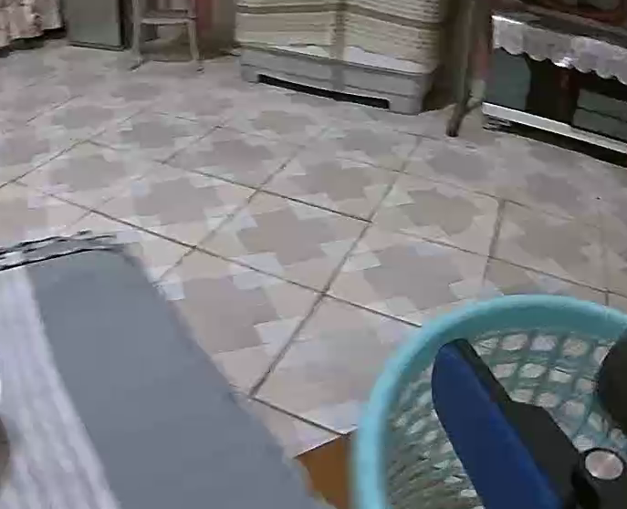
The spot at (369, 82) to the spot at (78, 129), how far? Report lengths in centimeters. Roughly 100.7 centimeters.
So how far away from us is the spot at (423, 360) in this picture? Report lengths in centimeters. The depth is 29.8 centimeters.
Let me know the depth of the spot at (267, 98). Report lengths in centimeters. Its depth is about 198.1 centimeters.
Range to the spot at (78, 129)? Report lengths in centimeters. 165.7 centimeters.
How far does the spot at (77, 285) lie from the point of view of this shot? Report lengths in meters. 0.336 meters, roughly.
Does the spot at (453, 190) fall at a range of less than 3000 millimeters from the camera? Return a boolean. True
